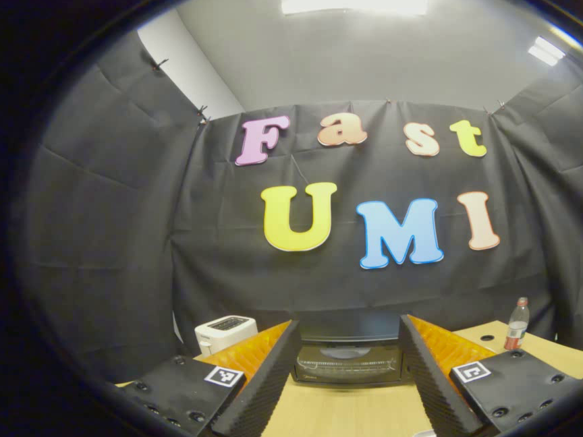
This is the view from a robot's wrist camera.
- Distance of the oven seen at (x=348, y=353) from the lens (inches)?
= 16.4
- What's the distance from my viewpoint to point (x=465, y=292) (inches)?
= 25.5
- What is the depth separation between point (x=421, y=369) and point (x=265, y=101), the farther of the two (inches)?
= 97.1
